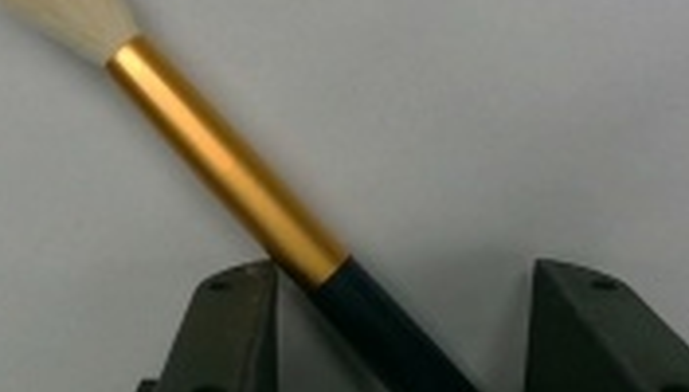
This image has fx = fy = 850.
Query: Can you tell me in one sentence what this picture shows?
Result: A brush with pale bristles, a gold-coloured section and a dark handle lies on a plain grey surface, with two dark gripper fingers at the bottom of the view.
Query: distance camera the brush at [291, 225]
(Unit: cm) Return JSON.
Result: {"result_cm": 10.8}
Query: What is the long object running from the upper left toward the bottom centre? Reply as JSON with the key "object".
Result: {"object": "brush"}
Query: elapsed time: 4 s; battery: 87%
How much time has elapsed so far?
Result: 4 seconds have elapsed.
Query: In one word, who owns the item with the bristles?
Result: Unknown
